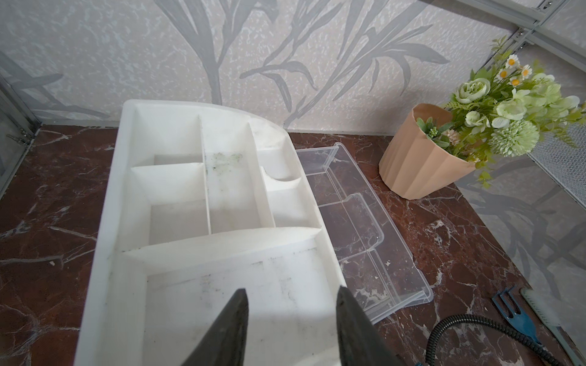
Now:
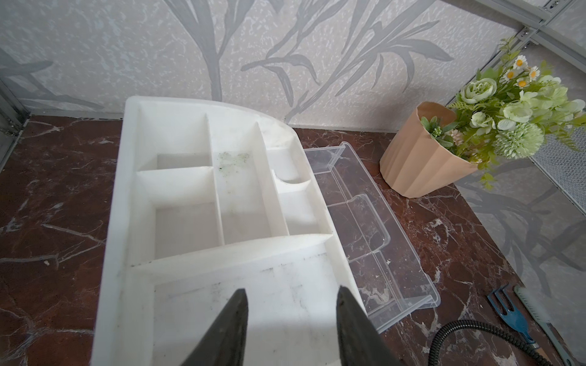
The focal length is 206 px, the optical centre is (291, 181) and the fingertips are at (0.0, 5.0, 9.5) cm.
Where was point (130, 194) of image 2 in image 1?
[123, 188]
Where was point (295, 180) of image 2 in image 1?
[286, 178]
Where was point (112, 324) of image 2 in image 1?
[100, 304]
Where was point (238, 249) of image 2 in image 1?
[225, 240]
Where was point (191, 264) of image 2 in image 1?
[180, 254]
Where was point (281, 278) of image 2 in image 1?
[270, 271]
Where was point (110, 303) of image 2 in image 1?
[100, 283]
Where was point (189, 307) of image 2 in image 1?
[179, 297]
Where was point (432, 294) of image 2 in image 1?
[424, 290]
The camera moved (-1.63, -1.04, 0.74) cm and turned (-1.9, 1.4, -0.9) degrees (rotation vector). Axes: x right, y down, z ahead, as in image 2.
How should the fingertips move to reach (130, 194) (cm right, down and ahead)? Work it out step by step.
Match in image 1: (123, 188)
Lens distortion: small
Corrected for the turn = (123, 188) rotated by (1.9, -1.4, 0.9) degrees = (114, 179)
Parallax in x = 114 - 130 = -16 px
Pixels from centre = 114 - 291 = -177 px
Depth = (focal length * move right - pixels from centre * move ahead) / parallax = (206 * (-1.63) - (-177) * 0.74) / (-16) = (-335.78 - (-130.98)) / (-16) = -204.8 / (-16) = 12.8 cm
Right of the camera = (x - centre x) * depth / focal length = (130 - 291) * 12.8 / 206 = -10.0 cm
Down from the camera = (y - centre y) * depth / focal length = (194 - 181) * 12.8 / 206 = 0.8 cm
Offset = (right, down, depth) - fingertips = (-10.0, 0.8, 12.8) - (0.0, 5.0, 9.5) = (-10.0, -4.2, 3.3) cm
Between the fingers? no
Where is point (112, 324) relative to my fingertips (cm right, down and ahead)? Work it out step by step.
Match in image 1: (100, 304)
Lens distortion: small
Corrected for the turn = (100, 304) rotated by (1.9, -1.4, 0.9) degrees = (92, 295)
Parallax in y = 295 - 324 = -29 px
Pixels from centre = 295 - 181 = 114 px
Depth = (focal length * move down - pixels from centre * move ahead) / parallax = (206 * (-1.04) - 114 * 0.74) / (-29) = (-214.24 - 84.36) / (-29) = -298.6 / (-29) = 10.3 cm
Right of the camera: about -9.0 cm
Down from the camera: about 6.7 cm
Offset = (right, down, depth) - fingertips = (-9.0, 6.7, 10.3) - (0.0, 5.0, 9.5) = (-9.0, 1.7, 0.8) cm
Between the fingers? no
